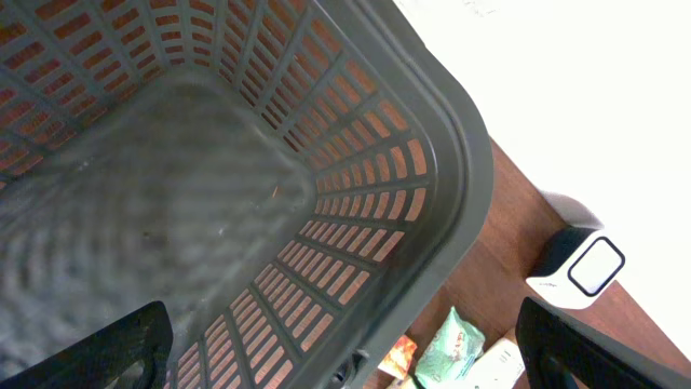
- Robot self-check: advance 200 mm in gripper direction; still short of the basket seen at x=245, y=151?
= yes
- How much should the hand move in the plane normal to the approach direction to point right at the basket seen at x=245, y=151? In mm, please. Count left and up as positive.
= 121, -65
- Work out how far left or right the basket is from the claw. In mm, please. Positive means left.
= 121
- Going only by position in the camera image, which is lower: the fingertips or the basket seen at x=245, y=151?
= the fingertips
